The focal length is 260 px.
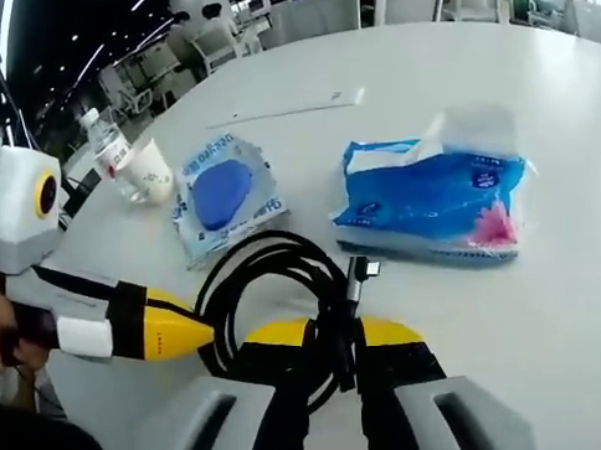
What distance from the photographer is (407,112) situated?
0.29m

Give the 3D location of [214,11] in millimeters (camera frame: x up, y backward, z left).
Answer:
(2654, -2392, 1211)

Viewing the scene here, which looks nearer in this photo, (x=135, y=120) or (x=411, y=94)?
(x=411, y=94)

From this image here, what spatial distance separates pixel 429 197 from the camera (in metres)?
0.17

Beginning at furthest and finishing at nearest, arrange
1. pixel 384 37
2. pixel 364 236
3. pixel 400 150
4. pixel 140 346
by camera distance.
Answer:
pixel 384 37 > pixel 364 236 > pixel 400 150 > pixel 140 346

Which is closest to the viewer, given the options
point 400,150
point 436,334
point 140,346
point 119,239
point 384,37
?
point 140,346

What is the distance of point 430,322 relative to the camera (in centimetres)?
14.5

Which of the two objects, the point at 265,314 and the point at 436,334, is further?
the point at 265,314

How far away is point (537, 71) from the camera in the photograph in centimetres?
25.9

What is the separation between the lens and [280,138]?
1.149 feet

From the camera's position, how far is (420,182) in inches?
6.71

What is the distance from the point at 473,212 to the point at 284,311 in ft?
0.49

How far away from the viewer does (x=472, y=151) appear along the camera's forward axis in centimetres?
14.6

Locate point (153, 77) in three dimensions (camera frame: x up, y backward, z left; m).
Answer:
(2.651, -3.799, 2.876)

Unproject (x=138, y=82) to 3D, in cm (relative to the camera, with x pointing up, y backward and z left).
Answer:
(257.7, -376.0, 320.2)

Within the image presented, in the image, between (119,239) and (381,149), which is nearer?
(381,149)

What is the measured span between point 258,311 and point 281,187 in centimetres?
13.7

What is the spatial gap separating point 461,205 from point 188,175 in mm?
336

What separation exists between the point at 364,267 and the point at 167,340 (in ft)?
0.39

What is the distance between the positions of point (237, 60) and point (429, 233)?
3.750 ft

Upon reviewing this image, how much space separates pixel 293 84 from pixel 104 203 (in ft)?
1.66

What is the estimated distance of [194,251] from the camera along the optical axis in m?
0.24

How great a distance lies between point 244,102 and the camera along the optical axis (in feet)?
1.67
